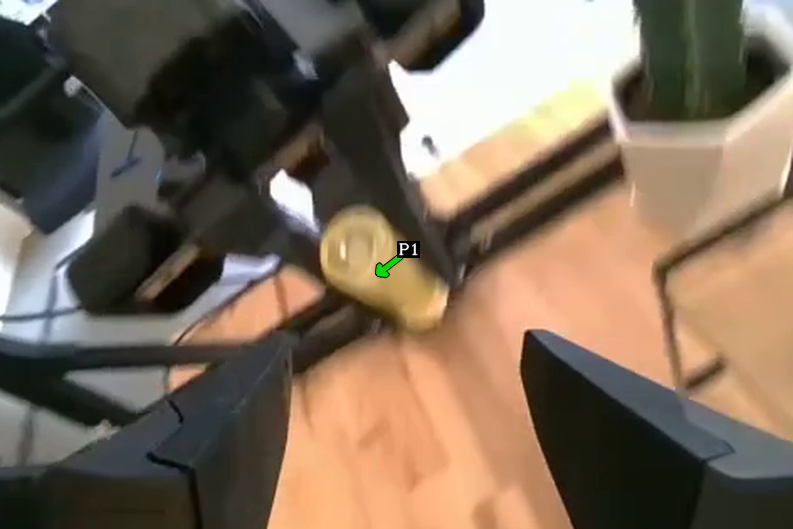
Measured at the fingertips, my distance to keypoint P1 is four inches.
